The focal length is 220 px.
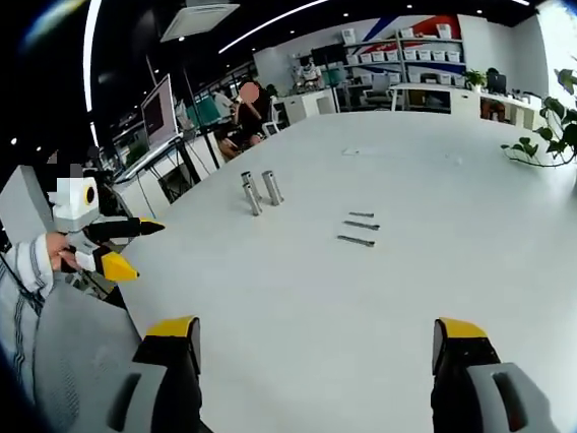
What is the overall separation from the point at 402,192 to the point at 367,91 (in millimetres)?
5078

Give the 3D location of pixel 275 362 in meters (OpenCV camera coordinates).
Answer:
(-0.015, 0.137, 0.170)

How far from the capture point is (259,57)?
478.2cm

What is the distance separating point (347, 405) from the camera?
0.118 metres

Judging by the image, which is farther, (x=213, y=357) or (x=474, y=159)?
(x=474, y=159)

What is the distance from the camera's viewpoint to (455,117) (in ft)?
2.105

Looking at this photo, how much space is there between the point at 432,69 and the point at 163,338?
18.405ft

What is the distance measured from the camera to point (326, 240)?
0.288m

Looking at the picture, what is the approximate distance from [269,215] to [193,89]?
194.6 cm

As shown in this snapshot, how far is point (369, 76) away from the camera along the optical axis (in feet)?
13.951

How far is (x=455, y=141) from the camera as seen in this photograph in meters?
0.442

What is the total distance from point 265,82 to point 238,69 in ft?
2.934

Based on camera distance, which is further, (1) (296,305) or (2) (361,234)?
(2) (361,234)

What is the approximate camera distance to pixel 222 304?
247 mm

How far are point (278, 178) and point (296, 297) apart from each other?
333 millimetres

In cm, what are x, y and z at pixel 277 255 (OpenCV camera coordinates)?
(-1.5, 5.4, 29.2)

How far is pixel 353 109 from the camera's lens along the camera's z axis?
467.8 centimetres

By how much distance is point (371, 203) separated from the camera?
0.326 meters

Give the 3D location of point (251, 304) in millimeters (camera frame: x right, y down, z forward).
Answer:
(-45, 102, 236)

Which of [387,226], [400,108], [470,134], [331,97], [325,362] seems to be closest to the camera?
[325,362]

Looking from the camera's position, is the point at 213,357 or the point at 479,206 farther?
the point at 479,206

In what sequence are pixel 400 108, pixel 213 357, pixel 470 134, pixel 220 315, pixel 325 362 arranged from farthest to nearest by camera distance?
pixel 400 108 > pixel 470 134 > pixel 220 315 > pixel 213 357 > pixel 325 362

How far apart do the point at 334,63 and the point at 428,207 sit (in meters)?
5.098
